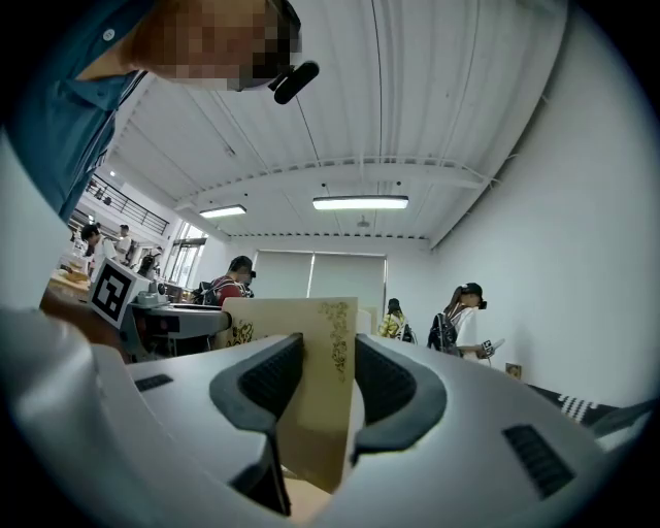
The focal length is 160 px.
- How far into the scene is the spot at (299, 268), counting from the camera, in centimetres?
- 379.6 centimetres
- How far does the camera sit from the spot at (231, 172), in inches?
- 74.0 inches
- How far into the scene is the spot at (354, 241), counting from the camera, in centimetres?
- 351.6 centimetres
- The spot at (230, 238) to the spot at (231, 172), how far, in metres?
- 3.000 metres
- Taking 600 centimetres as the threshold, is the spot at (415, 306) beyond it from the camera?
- Nope
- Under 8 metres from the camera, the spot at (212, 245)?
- Yep
